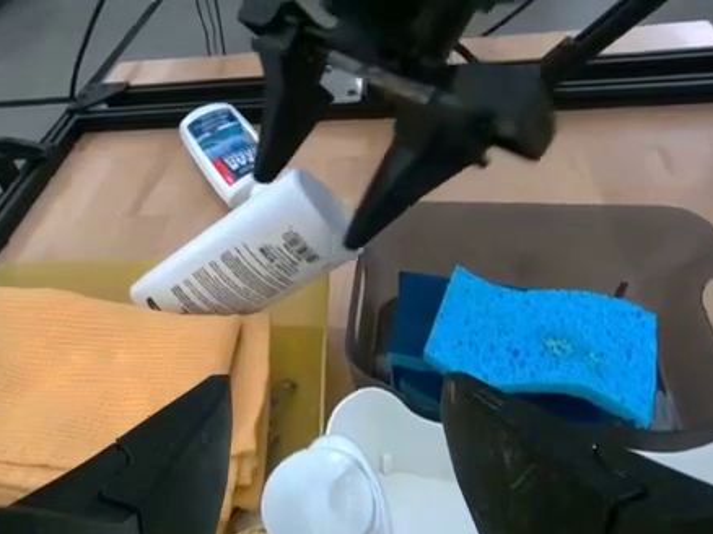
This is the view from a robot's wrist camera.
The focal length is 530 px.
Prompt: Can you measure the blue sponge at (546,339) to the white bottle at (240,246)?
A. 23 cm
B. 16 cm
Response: B

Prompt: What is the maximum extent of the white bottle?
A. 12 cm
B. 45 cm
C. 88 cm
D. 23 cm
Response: A

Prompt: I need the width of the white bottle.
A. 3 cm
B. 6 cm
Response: B

